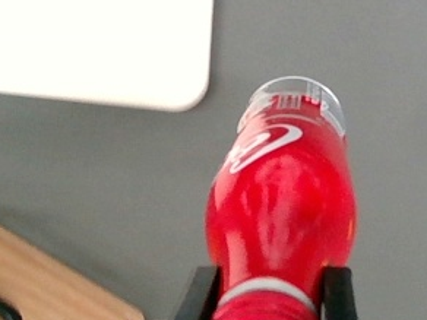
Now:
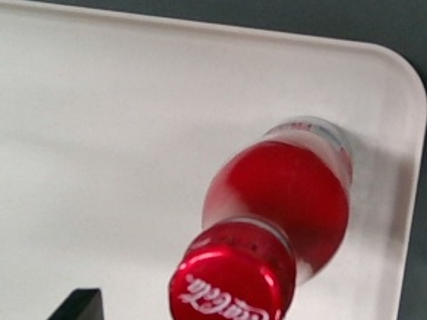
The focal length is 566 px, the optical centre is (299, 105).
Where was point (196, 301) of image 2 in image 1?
moved
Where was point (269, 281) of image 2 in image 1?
moved
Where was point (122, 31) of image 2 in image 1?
out of view
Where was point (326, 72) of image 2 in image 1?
out of view
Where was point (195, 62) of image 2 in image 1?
out of view
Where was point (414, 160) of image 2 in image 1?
out of view
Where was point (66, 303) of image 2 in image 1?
on the gripper
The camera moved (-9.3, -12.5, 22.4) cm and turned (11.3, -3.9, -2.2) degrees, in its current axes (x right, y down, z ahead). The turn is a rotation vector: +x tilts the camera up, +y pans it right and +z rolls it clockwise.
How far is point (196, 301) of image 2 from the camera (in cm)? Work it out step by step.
Match in image 1: it moved, so can't triangulate
Estimated depth: about 14.2 cm
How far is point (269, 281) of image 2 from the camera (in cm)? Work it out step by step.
Match in image 1: it moved, so can't triangulate
Estimated depth: about 14.0 cm
